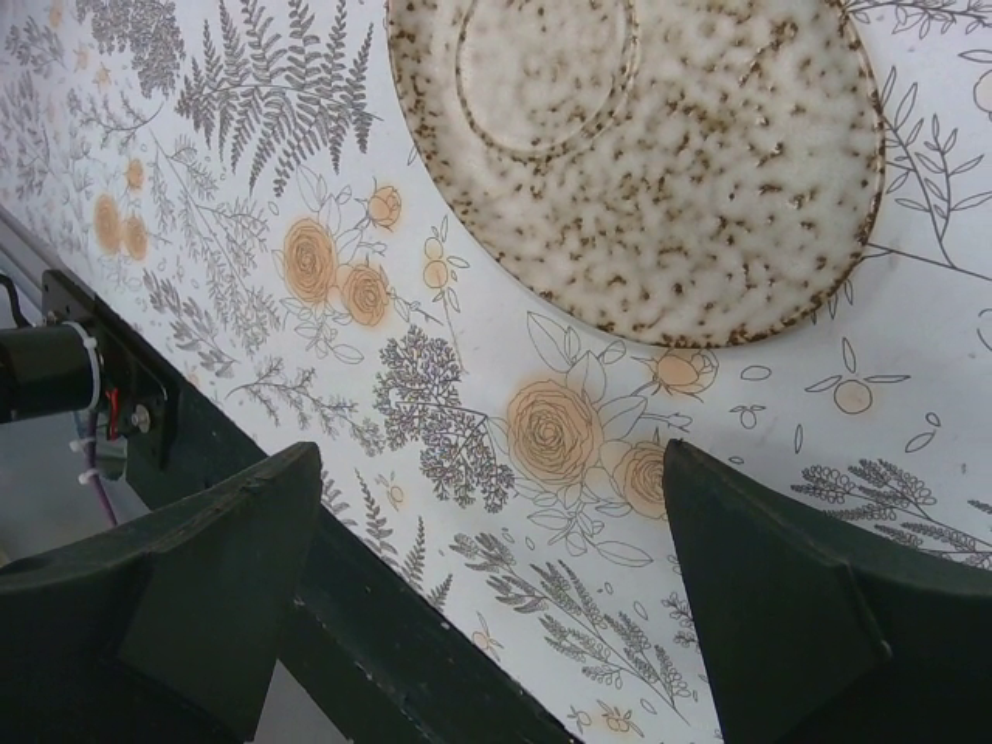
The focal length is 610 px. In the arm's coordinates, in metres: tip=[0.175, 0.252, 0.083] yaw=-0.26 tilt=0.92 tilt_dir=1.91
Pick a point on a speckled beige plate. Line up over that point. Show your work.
Speckled beige plate: pixel (667, 163)
Where the gripper would land: (618, 409)
Offset right in the picture ≈ 0.017 m
Offset up in the picture ≈ 0.077 m
Picture right, in the arm's axes = (cos(yaw), sin(yaw)) = (cos(-0.26), sin(-0.26)) = (0.966, -0.257)
Picture up, in the arm's axes = (-sin(yaw), cos(yaw)) = (0.257, 0.966)
Move = offset right * picture right + offset up * picture up = 0.017 * (0.966, -0.257) + 0.077 * (0.257, 0.966) = (0.036, 0.070) m
New position = tip + move = (0.175, 0.252) + (0.036, 0.070) = (0.211, 0.322) m
Distance to move = sqrt(0.036^2 + 0.070^2) = 0.079 m
Lined up already (within 0.02 m)? 0.079 >= 0.02, so no
